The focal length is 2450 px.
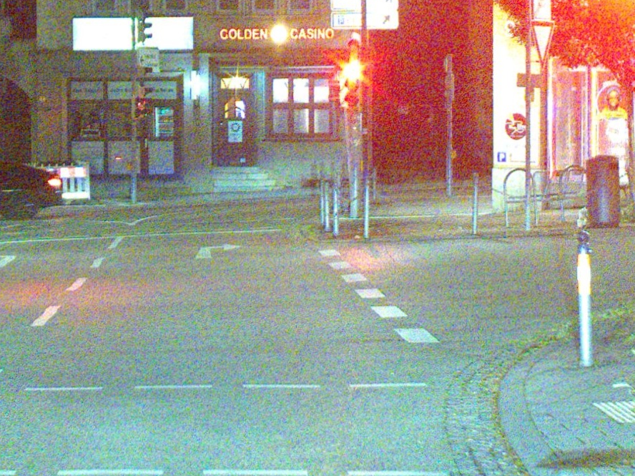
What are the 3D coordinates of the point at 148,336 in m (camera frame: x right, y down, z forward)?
(-1.43, 0.83, 20.69)

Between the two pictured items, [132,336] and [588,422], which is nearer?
[588,422]

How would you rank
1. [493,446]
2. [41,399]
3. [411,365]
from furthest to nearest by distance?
[411,365] → [41,399] → [493,446]

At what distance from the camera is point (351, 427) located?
14037 mm

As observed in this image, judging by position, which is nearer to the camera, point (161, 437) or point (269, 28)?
point (161, 437)

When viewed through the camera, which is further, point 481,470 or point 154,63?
point 154,63

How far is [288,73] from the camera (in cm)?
7025

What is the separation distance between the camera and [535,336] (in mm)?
19988

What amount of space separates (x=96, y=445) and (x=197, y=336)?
24.2 ft

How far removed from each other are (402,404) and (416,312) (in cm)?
789

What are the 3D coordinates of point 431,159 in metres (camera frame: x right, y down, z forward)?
(3.50, -2.42, 75.48)

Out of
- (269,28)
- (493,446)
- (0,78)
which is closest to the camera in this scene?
(493,446)

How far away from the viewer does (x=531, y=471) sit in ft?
40.3

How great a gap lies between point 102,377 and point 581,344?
4160mm

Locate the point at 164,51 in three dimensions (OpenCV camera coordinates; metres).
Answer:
(-4.16, -5.03, 66.37)

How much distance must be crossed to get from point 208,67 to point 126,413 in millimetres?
54911

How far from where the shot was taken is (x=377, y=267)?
3149cm

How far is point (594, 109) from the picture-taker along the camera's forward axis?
50791mm

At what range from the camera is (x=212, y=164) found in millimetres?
69266

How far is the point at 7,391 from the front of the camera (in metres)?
16.0

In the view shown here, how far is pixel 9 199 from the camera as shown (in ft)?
197

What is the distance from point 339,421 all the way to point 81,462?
233 centimetres

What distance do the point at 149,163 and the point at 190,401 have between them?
168 ft
